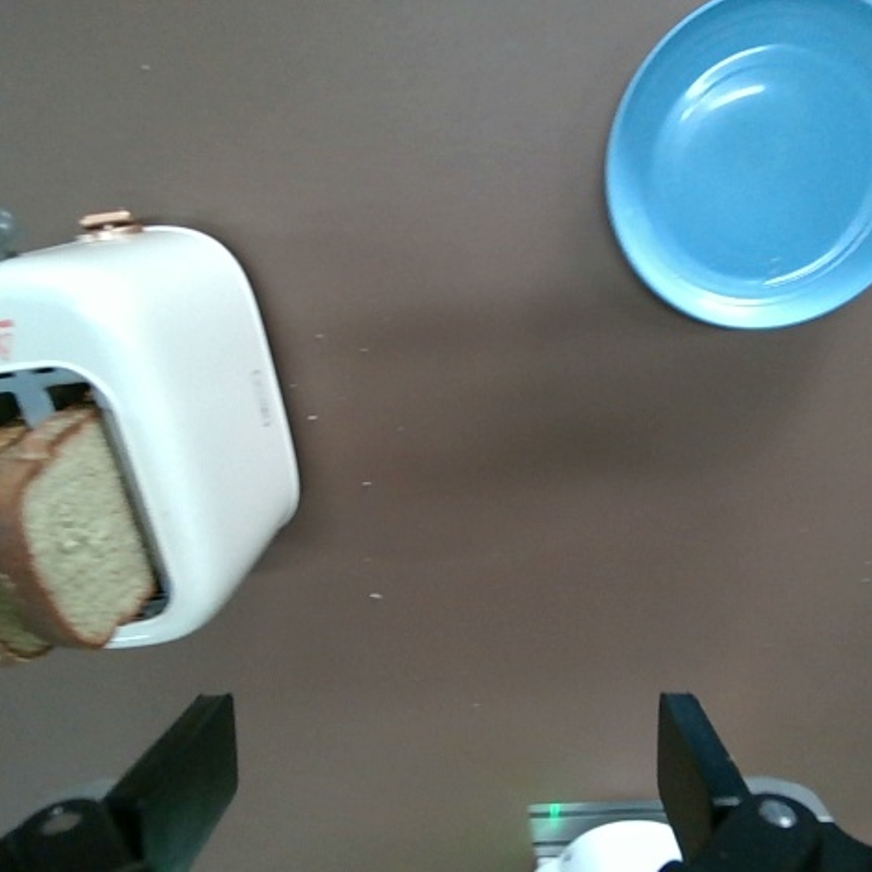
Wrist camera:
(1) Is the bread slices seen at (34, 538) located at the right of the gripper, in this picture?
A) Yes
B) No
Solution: B
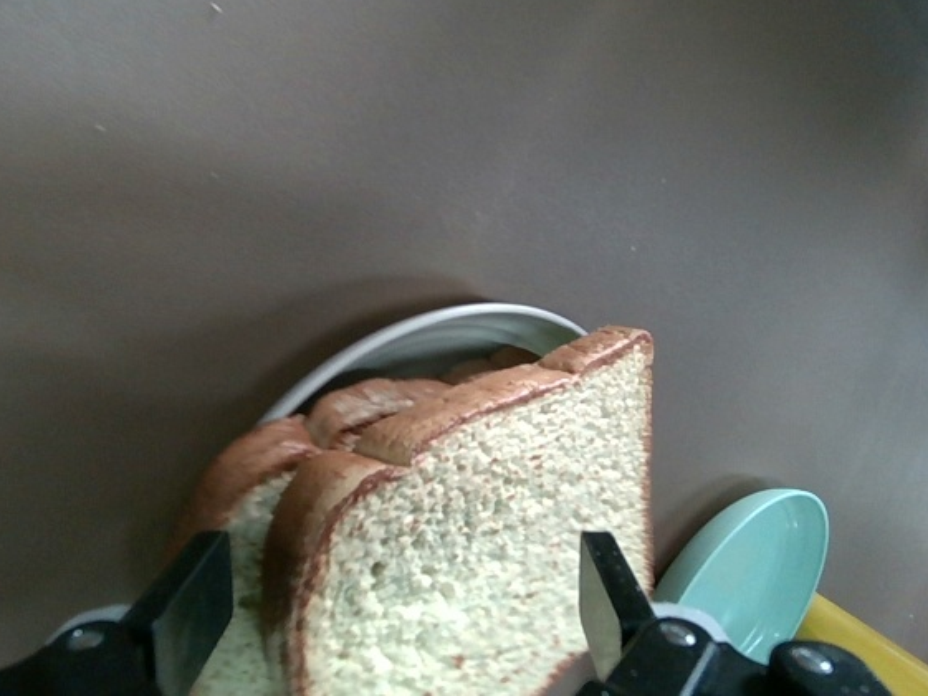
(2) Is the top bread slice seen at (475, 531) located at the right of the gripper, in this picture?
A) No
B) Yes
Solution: B
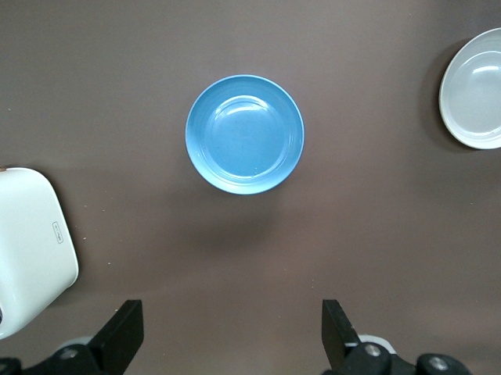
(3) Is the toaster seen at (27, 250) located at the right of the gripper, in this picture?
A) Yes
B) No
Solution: B
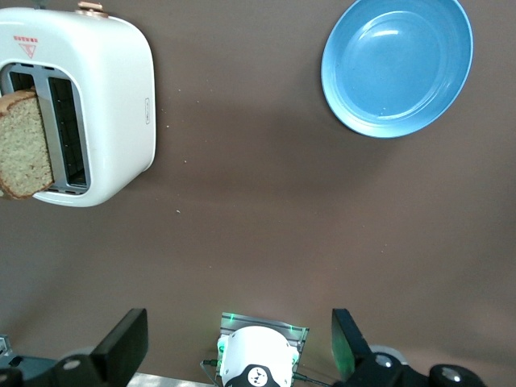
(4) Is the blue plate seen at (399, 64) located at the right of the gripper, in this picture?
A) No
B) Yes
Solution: B
